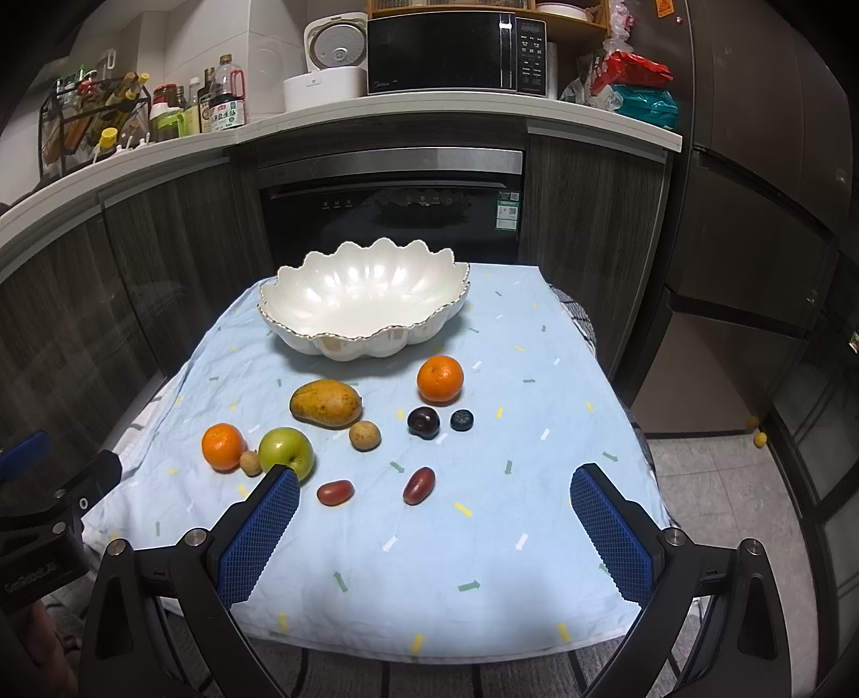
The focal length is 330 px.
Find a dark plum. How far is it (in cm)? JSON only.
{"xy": [423, 422], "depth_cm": 28.8}
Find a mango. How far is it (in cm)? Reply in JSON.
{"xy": [326, 403], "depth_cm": 29.1}
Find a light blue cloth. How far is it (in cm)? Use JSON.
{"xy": [457, 537], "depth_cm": 22.0}
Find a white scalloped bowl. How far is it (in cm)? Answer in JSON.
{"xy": [365, 306], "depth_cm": 47.4}
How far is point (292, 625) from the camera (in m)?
0.16
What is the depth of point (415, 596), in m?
0.18
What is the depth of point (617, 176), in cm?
51.8
